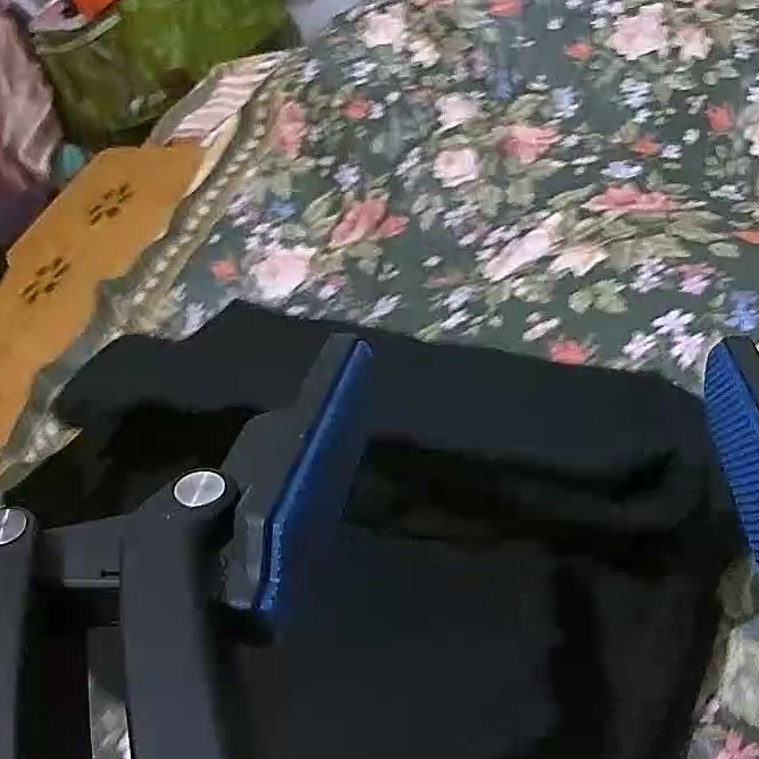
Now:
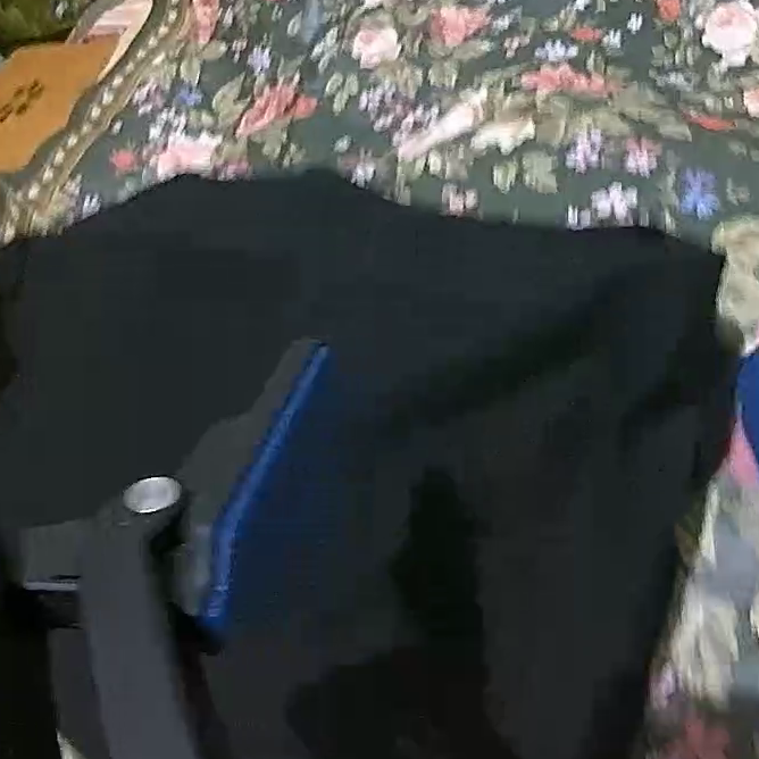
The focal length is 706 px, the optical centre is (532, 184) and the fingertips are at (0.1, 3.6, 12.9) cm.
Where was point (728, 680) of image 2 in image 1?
out of view
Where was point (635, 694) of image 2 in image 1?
[683, 718]
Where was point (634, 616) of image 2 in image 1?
[679, 653]
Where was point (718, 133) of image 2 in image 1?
out of view
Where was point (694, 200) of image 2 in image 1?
[740, 317]
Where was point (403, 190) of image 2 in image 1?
[495, 315]
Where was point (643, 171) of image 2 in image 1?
[697, 291]
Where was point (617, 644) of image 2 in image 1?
[672, 676]
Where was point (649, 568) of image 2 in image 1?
[692, 613]
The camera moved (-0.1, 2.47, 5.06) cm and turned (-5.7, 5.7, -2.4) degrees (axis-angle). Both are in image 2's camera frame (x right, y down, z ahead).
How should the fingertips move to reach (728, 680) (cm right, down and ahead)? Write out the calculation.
In image 1: out of view, so can't triangulate
Depth by eye ≈ 13.6 cm
Right of the camera ≈ 4.8 cm
Down from the camera ≈ 12.1 cm
From the fingertips = (right, down, depth) − fingertips = (4.8, 12.1, 13.6) − (0.1, 3.6, 12.9) = (4.7, 8.5, 0.7) cm
Would closing now pinch that exact spot? no
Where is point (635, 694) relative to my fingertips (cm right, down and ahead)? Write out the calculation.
In image 1: (683, 718)
Lens distortion: too large to triangulate
Depth by eye ≈ 13.1 cm
Right of the camera ≈ 2.4 cm
Down from the camera ≈ 11.9 cm
From the fingertips = (right, down, depth) − fingertips = (2.4, 11.9, 13.1) − (0.1, 3.6, 12.9) = (2.3, 8.3, 0.2) cm
Would closing now pinch that exact spot? no
